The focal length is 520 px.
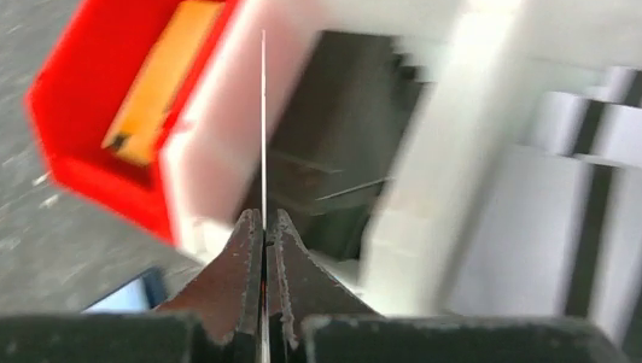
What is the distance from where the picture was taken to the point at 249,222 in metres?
0.130

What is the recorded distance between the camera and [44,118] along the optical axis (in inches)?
11.97

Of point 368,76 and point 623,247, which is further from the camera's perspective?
point 368,76

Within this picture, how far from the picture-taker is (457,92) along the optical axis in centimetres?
20.8

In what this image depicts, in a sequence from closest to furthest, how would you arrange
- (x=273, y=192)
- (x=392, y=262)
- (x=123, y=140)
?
(x=392, y=262)
(x=273, y=192)
(x=123, y=140)

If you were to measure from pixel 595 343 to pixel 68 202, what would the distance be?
1.265ft

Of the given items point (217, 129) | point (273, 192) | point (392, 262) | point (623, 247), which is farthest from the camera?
point (273, 192)

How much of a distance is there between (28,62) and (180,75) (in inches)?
7.67

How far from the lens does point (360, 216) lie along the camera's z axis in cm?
26.8

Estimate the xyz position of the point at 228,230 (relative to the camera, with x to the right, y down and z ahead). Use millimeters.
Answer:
(-47, 25, 261)

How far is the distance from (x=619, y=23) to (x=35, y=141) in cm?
39.4

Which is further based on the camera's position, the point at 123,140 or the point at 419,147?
the point at 123,140

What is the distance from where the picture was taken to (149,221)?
29.0cm

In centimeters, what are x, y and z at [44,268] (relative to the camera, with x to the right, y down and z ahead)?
(-19.5, 6.1, 35.1)

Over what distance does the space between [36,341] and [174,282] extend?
0.295 meters

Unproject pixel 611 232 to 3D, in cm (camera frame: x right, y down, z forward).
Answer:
(12.1, 2.1, 23.2)

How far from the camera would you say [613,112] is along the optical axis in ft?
0.811

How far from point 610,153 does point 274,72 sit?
0.169 meters

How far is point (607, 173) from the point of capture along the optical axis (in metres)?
0.240

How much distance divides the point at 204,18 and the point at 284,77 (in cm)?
9.2

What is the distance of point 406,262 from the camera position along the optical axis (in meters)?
0.197

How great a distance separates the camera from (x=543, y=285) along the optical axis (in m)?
0.236

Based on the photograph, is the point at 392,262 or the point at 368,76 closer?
the point at 392,262
